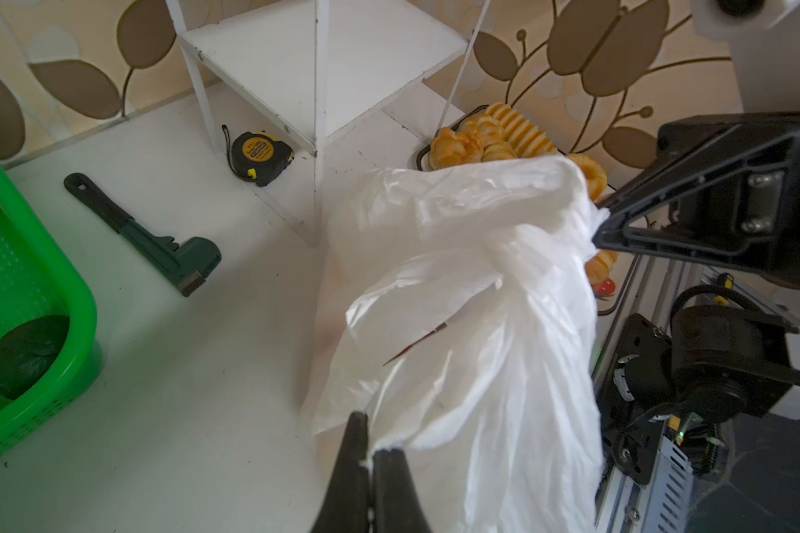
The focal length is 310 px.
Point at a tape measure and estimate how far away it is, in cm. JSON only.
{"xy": [258, 155], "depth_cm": 43.1}
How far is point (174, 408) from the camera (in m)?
0.304
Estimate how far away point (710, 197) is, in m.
0.157
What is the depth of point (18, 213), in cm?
27.2
